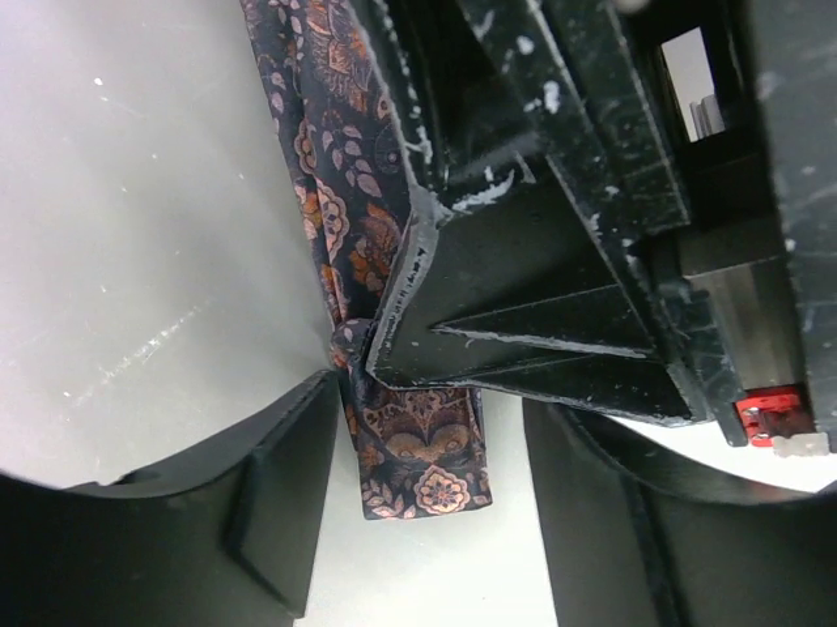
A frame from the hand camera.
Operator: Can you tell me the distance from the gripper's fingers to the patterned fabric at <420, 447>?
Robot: 1.9 centimeters.
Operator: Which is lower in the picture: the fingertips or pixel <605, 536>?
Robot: Pixel <605, 536>.
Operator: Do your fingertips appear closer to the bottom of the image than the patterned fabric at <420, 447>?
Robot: No.
